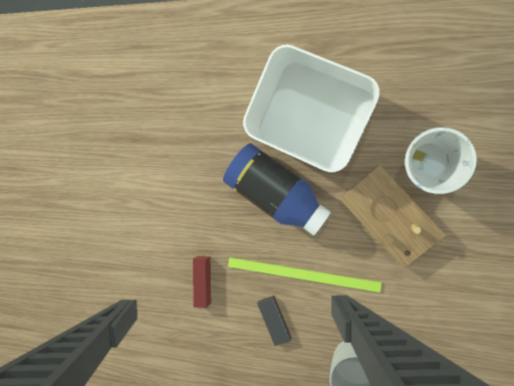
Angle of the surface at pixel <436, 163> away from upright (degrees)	90
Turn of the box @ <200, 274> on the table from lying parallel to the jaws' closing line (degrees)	89
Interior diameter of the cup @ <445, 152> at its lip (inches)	2.1
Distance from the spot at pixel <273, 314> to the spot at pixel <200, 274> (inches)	3.7
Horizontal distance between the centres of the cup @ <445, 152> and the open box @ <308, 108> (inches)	5.0
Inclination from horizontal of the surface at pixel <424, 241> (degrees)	0
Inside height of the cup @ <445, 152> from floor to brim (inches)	2.0
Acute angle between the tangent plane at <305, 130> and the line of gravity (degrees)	90
